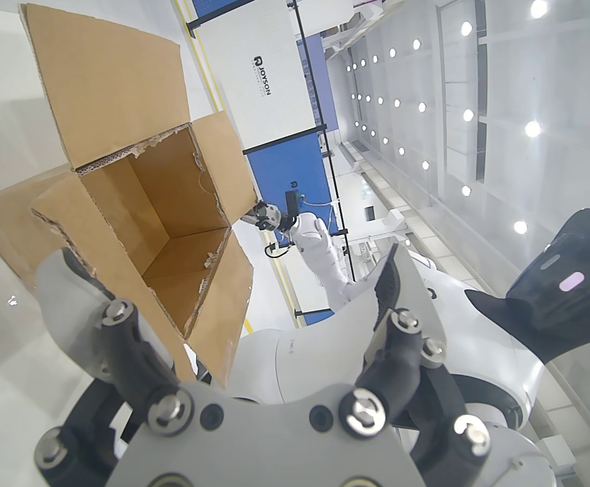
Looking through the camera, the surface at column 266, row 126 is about 2.98 m away.
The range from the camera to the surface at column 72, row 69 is 0.18 m.
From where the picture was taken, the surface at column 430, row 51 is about 5.07 m away.
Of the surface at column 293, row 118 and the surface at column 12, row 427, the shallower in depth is the surface at column 12, row 427.
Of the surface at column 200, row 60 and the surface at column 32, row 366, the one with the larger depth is the surface at column 200, row 60.
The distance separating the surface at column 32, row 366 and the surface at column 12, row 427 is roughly 0.06 m.
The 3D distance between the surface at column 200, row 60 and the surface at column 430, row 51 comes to 4.85 m.
